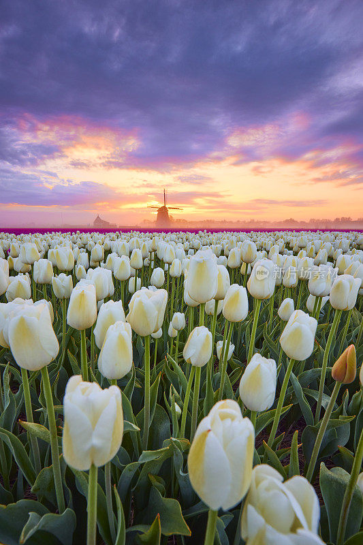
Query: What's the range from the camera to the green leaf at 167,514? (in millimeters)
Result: The camera is 393 mm from the green leaf at 167,514.
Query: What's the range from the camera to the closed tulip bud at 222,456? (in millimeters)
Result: The camera is 236 mm from the closed tulip bud at 222,456.
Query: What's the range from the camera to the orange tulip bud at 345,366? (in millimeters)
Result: The camera is 383 mm from the orange tulip bud at 345,366.
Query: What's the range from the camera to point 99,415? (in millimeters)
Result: The camera is 262 mm from point 99,415.
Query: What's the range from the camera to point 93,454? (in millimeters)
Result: The camera is 261 mm from point 93,454.
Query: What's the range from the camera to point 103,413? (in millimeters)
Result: The camera is 255 mm from point 103,413.
